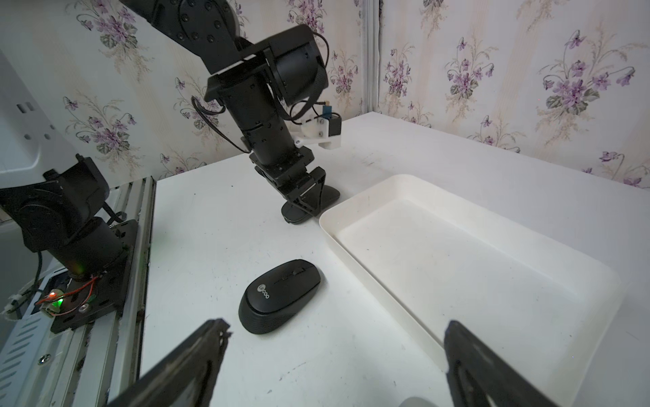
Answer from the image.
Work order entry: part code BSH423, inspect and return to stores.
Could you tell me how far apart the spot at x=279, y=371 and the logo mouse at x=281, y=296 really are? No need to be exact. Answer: Best guess: 7 centimeters.
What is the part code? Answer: The part code is BSH423.
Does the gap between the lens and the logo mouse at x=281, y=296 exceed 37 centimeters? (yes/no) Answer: no
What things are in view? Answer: A computer mouse, a shallow tray, black robot arm parts and a flowery backdrop are in view around a table.
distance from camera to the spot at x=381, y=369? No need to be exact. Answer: Approximately 21 centimeters.
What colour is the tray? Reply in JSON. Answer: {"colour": "white"}
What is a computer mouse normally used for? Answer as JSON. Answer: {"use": "moving a pointer and clicking on a computer"}
